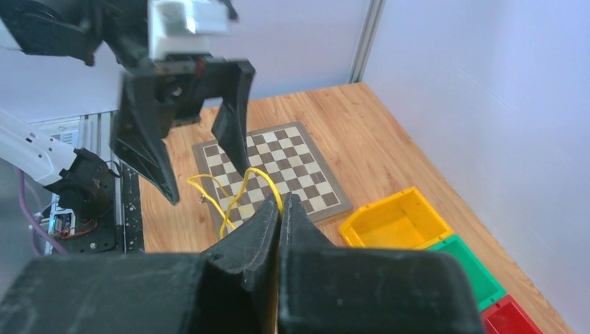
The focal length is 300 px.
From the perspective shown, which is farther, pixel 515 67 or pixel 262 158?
pixel 262 158

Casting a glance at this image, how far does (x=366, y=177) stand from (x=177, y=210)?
1.452 ft

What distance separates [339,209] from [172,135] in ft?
1.504

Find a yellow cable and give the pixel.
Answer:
(259, 171)

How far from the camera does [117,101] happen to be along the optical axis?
0.780m

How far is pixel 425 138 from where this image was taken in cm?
78.5

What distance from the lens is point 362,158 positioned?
76.8 cm

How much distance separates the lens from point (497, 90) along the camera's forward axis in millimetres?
578

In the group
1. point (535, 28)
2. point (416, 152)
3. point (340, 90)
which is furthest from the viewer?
point (340, 90)

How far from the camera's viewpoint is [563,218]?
1.700 feet

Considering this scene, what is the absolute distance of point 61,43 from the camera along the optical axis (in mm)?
290

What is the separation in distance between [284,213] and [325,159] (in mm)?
617

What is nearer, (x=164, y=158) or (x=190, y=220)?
(x=164, y=158)

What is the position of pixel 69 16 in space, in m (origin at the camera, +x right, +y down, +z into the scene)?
(-0.209, -0.140, 0.278)

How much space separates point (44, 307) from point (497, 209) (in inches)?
30.19

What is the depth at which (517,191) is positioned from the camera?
1.913 feet

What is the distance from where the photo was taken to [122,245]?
1.899 ft

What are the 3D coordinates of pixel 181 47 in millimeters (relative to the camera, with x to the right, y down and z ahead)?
(-99, -105, 266)
